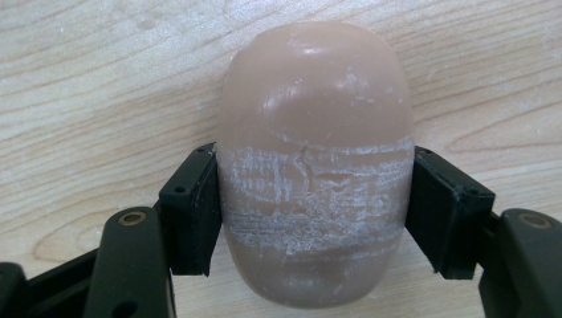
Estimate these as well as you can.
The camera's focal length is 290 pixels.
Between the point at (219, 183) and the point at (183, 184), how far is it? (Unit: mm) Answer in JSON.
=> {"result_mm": 12}
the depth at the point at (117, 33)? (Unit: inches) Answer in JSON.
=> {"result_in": 3.6}
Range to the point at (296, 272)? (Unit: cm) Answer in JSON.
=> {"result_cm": 7.5}
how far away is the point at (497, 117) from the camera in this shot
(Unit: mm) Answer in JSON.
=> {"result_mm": 96}
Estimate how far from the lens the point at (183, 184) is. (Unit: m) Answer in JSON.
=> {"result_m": 0.066}
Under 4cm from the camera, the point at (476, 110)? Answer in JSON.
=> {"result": false}
